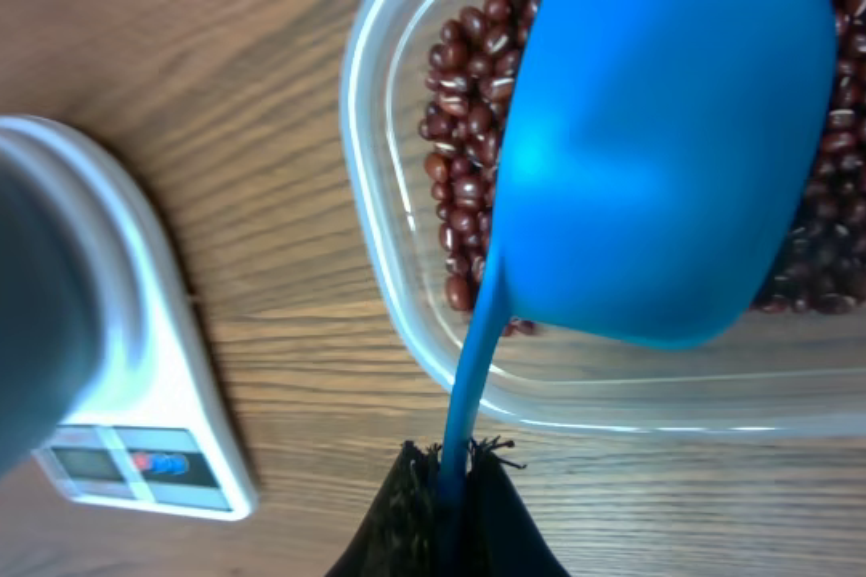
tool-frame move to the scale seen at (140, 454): 0.178 m left, 0.130 m down and 0.146 m forward
